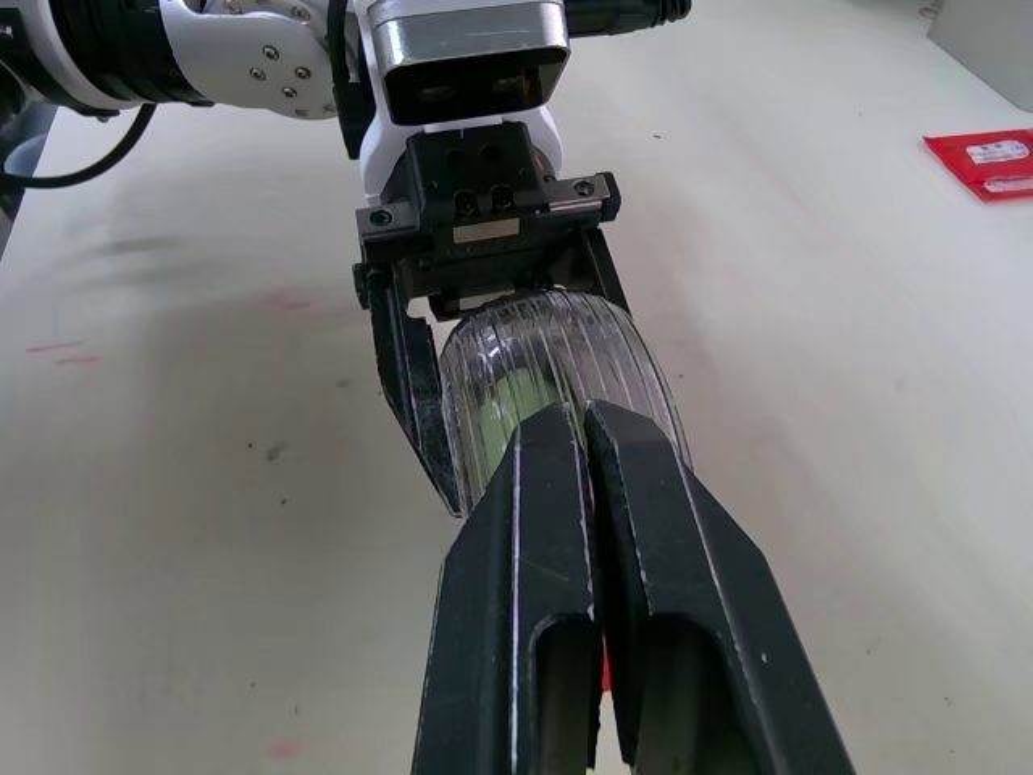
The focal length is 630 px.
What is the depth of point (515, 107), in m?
0.163
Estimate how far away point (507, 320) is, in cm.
13.5
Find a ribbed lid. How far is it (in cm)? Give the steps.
Position in the image: (556, 357)
Opposite edges: (443, 411), (658, 365)
Apparent size = sqrt((658 - 443)^2 + (411 - 365)^2) = 220 px
Actual size ≈ 4.6 cm
Distance from the camera = focal length * actual size / apparent size = 630 * 4.6 / 220 = 13.2 cm
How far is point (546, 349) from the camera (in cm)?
12.9
